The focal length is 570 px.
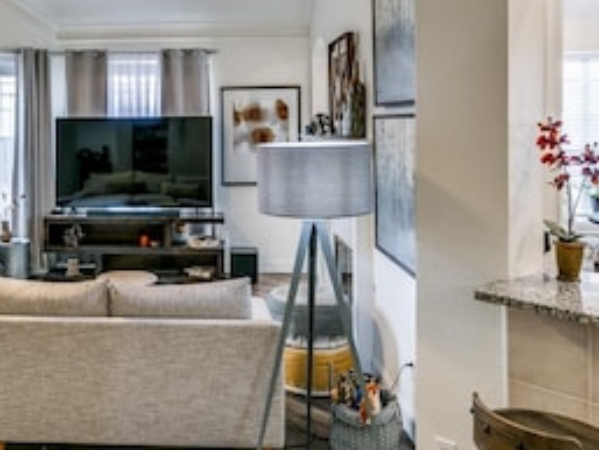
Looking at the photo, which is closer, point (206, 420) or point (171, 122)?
point (206, 420)

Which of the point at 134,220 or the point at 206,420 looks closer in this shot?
the point at 206,420

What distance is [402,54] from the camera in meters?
2.75

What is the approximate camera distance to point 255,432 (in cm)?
278

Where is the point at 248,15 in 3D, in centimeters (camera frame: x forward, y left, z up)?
(589, 56, 224)

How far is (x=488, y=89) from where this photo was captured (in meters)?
2.16

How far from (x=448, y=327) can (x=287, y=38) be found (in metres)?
4.45

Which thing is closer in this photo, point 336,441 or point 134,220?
point 336,441

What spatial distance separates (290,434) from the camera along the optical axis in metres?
3.25

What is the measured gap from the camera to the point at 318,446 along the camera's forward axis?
3152 mm

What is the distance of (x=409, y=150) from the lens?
9.11 feet

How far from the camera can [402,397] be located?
10.8ft

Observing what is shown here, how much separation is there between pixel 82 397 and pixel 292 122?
4.21 metres

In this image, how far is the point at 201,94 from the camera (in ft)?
19.6

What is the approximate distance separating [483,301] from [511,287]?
118 mm

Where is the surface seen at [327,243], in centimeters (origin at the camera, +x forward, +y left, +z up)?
(271, -9, -6)

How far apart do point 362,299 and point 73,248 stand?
2869 mm

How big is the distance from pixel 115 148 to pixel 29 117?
97 cm

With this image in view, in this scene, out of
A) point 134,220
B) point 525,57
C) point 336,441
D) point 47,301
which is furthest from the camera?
point 134,220

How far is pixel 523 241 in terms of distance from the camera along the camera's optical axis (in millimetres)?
2280

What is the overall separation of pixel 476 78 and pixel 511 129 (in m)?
0.21

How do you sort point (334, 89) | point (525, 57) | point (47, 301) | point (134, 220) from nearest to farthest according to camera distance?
point (525, 57), point (47, 301), point (334, 89), point (134, 220)

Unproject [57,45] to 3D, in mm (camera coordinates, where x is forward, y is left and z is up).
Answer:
(5711, 2671, 1963)
